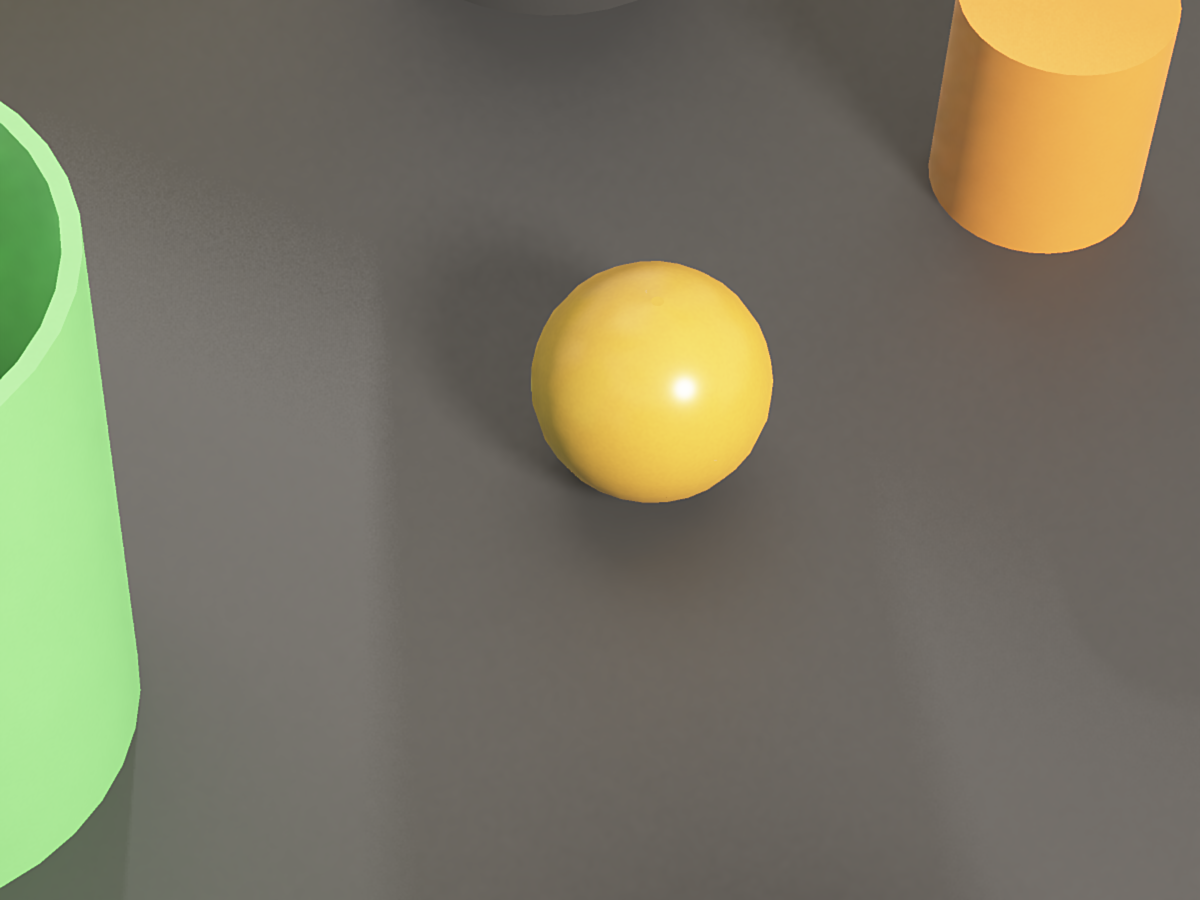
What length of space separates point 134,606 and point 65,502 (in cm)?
8.6

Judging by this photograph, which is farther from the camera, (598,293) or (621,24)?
(621,24)

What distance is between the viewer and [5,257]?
509 millimetres

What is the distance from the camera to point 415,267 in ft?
2.018

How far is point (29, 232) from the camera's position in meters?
0.496

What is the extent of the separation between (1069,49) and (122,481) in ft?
0.622

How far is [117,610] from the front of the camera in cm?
51.9

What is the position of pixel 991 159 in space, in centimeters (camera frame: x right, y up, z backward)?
(7.4, 5.5, -60.9)

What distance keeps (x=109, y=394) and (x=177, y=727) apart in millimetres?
76

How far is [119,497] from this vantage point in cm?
57.8

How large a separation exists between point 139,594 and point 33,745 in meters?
0.062

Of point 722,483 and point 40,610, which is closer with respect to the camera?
point 40,610

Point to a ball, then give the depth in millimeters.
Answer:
(651, 381), 550 millimeters

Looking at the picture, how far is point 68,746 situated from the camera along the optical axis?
0.516 m

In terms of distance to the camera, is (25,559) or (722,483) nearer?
(25,559)

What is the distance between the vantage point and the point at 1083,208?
615 mm

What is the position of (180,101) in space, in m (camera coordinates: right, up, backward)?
(-0.083, 0.069, -0.641)

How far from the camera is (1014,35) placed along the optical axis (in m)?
0.592
